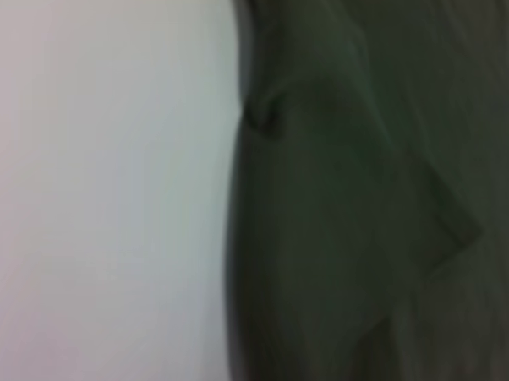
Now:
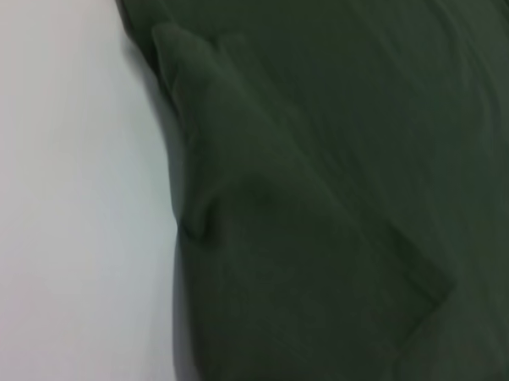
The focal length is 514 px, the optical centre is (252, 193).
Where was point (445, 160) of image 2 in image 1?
[484, 119]
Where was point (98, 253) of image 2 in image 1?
[169, 116]
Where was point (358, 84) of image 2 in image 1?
[417, 25]
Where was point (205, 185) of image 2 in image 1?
[273, 76]
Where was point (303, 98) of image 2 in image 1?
[366, 22]
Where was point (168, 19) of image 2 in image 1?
out of view
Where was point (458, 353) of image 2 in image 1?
[474, 297]
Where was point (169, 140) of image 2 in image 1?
[241, 28]
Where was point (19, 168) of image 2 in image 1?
[106, 14]
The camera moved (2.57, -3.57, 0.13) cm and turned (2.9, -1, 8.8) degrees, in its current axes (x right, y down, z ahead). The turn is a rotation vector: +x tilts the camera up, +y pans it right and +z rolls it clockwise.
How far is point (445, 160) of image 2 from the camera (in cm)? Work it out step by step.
Match in image 1: (484, 119)
Lens distortion: small
Without the rotation = (484, 119) rotated by (-2.9, 1, -8.8) degrees = (481, 110)
Shift in y = 110 - 160 = -50 px
Pixels from centre = 110 - 193 = -83 px
Depth = (focal length × move down - pixels from centre × move ahead) / shift = (514 × (-3.57) - (-83) × 0.13) / (-50) = (-1834.98 - (-10.79)) / (-50) = -1824.19 / (-50) = 36.5 cm
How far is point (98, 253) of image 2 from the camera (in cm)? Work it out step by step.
Match in image 1: (169, 116)
Lens distortion: small
Without the rotation = (169, 116) rotated by (-2.9, 1, -8.8) degrees = (170, 155)
Shift in y = 155 - 253 = -98 px
Pixels from centre = 155 - 193 = -38 px
Depth = (focal length × move down - pixels from centre × move ahead) / shift = (514 × (-3.57) - (-38) × 0.13) / (-98) = (-1834.98 - (-4.94)) / (-98) = -1830.04 / (-98) = 18.7 cm
